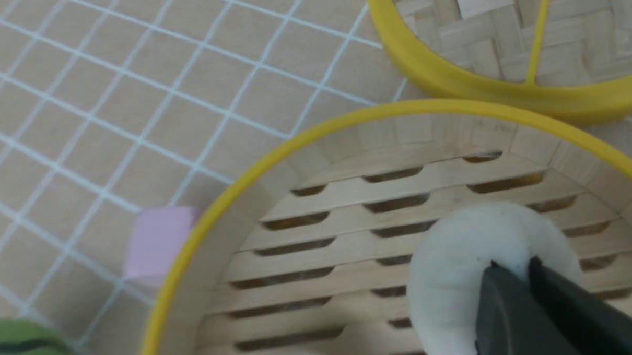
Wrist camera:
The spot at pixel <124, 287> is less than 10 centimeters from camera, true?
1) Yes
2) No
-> 2
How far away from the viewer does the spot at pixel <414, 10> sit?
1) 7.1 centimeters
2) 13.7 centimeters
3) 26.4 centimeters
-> 3
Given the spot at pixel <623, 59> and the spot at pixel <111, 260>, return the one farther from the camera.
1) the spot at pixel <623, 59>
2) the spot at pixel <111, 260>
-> 2
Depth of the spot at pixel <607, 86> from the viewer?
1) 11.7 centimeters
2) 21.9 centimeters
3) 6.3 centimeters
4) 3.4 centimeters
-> 2
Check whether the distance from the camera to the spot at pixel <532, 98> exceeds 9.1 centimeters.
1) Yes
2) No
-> 1
